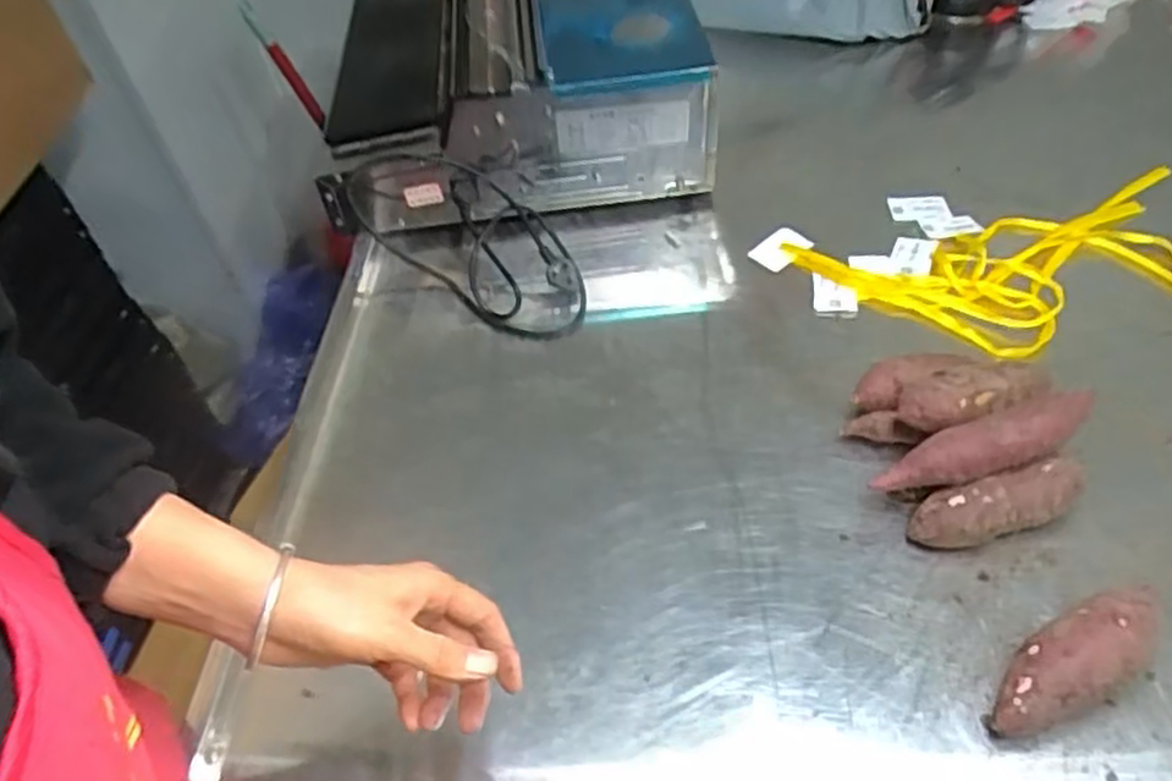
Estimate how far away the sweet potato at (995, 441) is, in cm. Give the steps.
Edge pixels: (871, 485), (1092, 405)
Real size ≈ 17.6 cm
Size in pixels = √((1092 − 871)² + (485 − 405)²) = 235 px
Focal length ≈ 840 px
Depth = focal length × real size ÷ size in pixels = 840 × 17.6 ÷ 235 = 62.9 cm
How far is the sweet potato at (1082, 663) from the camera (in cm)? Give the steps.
Edge pixels: (986, 717), (1158, 620)
Real size ≈ 12.9 cm
Size in pixels = √((1158 − 986)² + (717 − 620)²) = 197 px
Depth = focal length × real size ÷ size in pixels = 840 × 12.9 ÷ 197 = 55.0 cm
